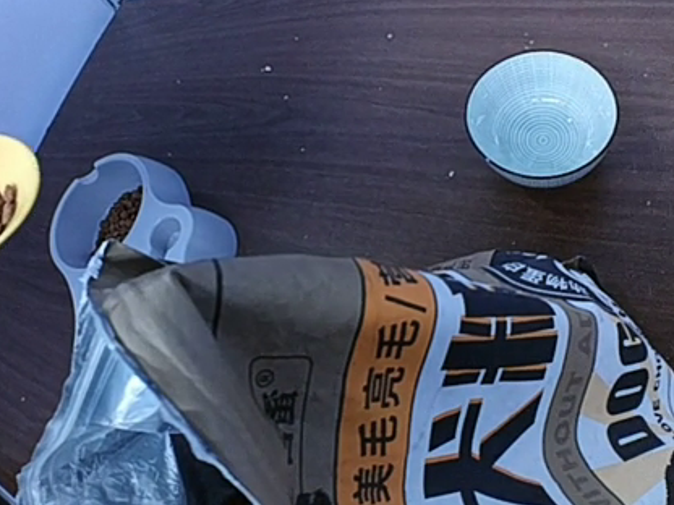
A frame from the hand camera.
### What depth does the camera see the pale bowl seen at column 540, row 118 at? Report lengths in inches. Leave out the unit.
15.5

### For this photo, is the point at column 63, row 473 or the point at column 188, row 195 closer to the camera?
point at column 63, row 473

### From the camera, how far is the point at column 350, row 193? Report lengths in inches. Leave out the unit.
18.3

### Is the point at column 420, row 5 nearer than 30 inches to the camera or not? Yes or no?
Yes.

